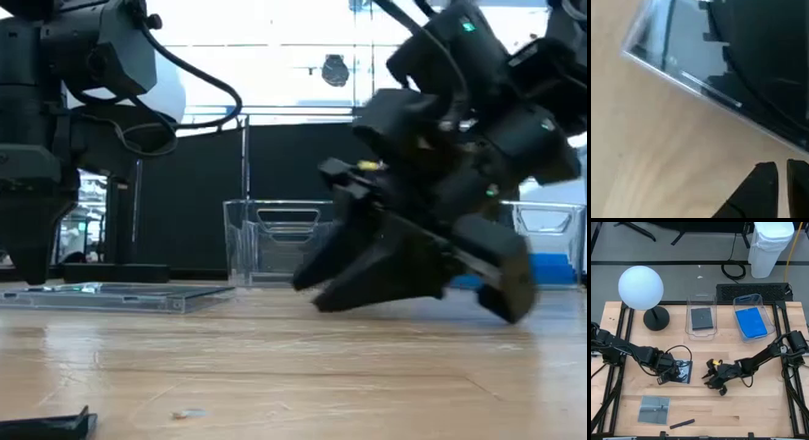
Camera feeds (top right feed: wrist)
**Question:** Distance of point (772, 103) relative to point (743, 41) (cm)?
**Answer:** 2.3 centimeters

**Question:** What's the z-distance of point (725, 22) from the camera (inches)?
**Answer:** 4.4 inches

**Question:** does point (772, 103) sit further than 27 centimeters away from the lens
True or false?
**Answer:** False

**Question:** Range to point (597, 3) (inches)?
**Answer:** 4.5 inches

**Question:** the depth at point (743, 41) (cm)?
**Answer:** 11.2 centimeters

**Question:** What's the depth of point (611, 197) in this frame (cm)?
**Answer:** 13.1 centimeters

